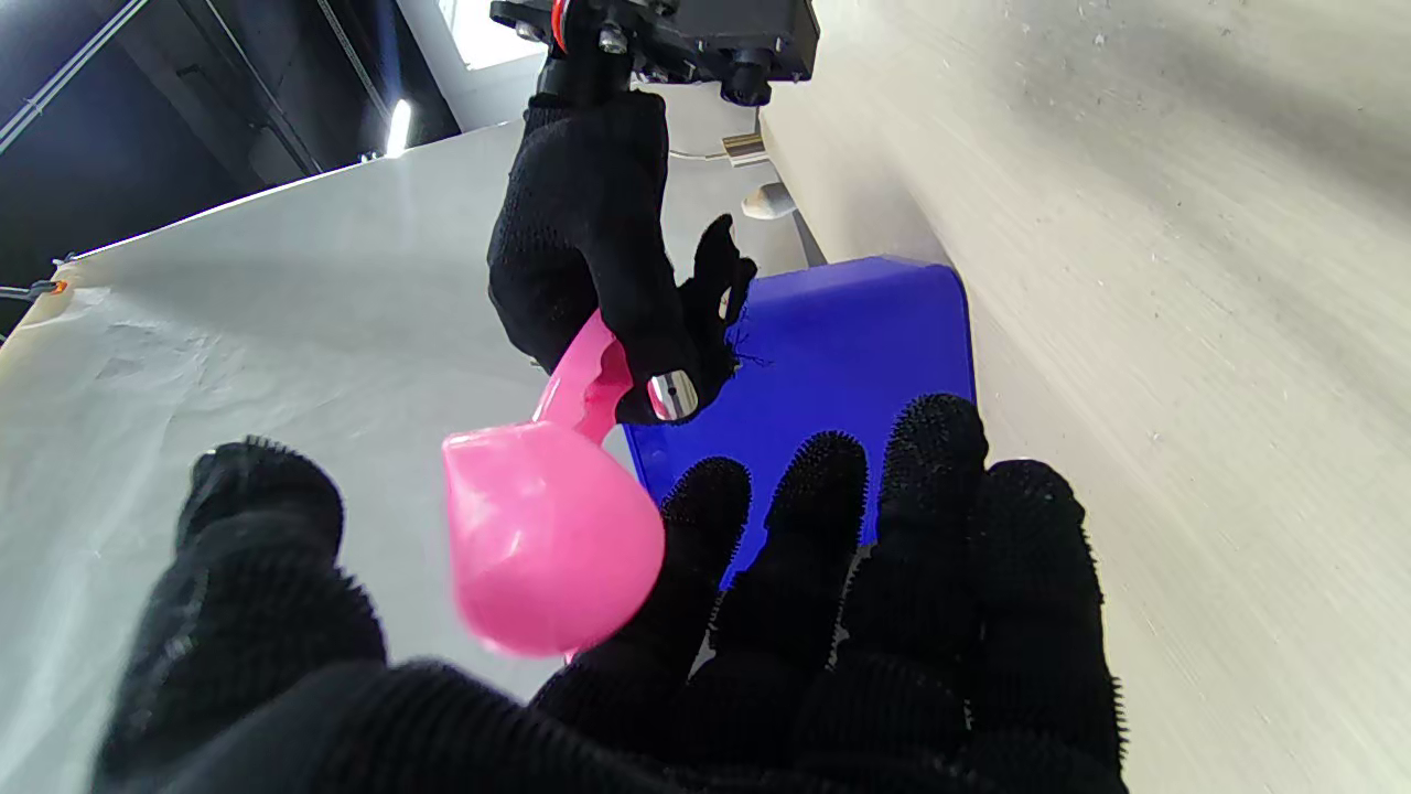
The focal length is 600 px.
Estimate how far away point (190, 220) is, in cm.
99.4
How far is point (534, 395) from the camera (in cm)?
74.2
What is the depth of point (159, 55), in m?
3.283
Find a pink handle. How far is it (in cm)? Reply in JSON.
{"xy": [590, 382], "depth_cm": 19.1}
